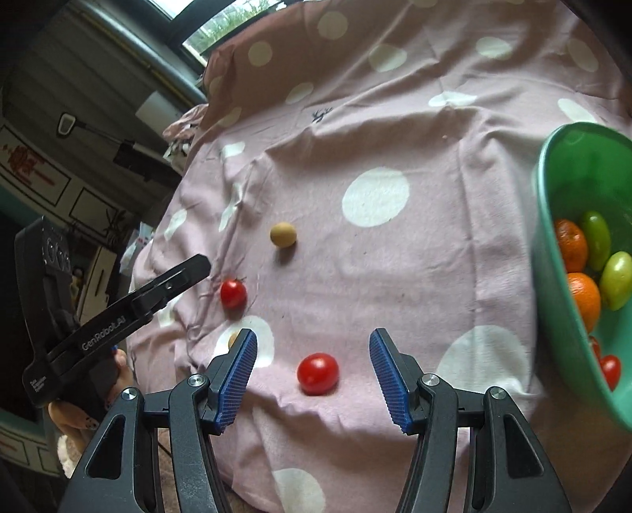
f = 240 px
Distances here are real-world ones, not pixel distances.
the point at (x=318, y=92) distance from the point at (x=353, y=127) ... 217 mm
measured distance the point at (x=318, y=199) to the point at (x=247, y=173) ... 107 mm
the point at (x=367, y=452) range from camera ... 113 mm
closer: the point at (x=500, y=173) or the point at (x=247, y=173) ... the point at (x=500, y=173)
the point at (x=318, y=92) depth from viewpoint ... 364 mm
